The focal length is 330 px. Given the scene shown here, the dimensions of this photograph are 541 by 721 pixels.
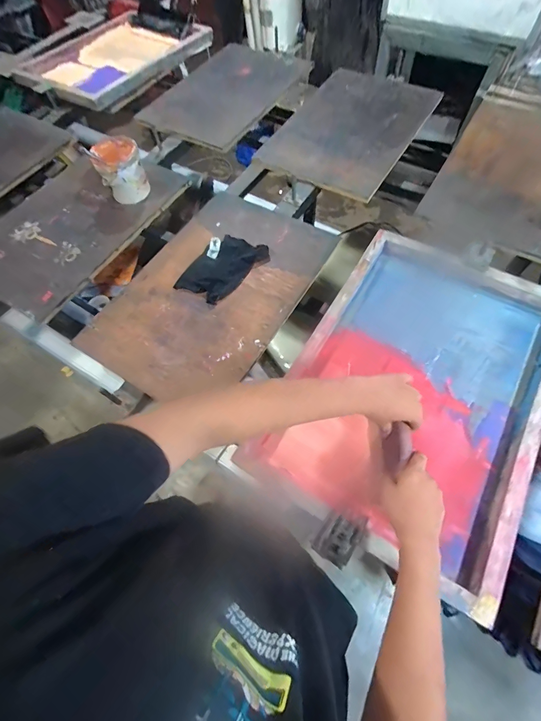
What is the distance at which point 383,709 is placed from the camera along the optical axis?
0.339 metres

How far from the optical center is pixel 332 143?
1.094 metres

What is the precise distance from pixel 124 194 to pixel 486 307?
1002 mm

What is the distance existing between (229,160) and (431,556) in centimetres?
280.4

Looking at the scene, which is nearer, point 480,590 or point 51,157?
point 480,590

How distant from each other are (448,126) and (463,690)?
282.3 centimetres

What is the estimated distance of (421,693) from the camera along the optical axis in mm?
332

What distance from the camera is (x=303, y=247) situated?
875mm

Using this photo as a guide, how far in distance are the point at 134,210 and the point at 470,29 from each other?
1903 mm

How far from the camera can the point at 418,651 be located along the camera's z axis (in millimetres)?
351

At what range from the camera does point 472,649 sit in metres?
1.249

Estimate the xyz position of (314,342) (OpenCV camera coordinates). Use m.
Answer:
(0.093, -0.039, 0.711)

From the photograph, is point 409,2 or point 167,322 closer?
point 167,322

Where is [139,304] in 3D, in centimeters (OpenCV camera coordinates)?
(-31.5, -13.6, 80.5)

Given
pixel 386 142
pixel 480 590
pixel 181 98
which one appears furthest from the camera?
pixel 181 98

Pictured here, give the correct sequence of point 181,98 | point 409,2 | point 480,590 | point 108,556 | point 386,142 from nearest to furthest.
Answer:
1. point 108,556
2. point 480,590
3. point 386,142
4. point 181,98
5. point 409,2

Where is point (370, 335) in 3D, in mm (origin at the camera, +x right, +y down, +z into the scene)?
(225, -56, 750)

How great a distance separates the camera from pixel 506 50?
1.603m

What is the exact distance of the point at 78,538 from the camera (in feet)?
0.737

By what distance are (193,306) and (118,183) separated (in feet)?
1.503

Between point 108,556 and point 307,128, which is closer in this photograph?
point 108,556

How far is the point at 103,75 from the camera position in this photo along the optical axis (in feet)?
4.554

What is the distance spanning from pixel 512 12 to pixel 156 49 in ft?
5.486
